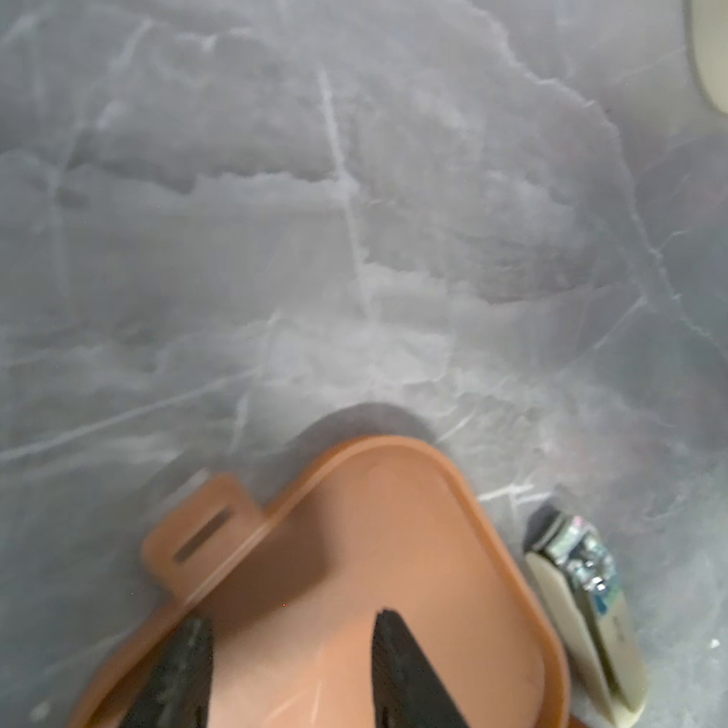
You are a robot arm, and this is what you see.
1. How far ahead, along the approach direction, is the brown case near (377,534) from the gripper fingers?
approximately 0.022 metres
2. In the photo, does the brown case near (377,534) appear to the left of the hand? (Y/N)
N
